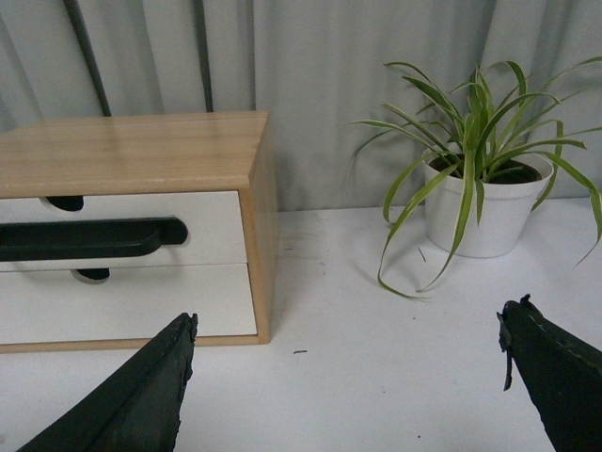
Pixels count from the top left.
### In this gripper-camera view, which is closer to the fingertips: the potted spider plant at pixel column 463, row 209 or the long black handle at pixel column 92, row 239? Answer in JSON.
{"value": "long black handle"}

### Which direction, right or left, gets the drawer at pixel column 47, row 306 over to the potted spider plant at pixel column 463, row 209? Answer in JSON.
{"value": "right"}

### In the image, going from the potted spider plant at pixel column 463, row 209 to the drawer at pixel column 47, row 306, is the direction up or down? Answer in JSON.
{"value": "down"}

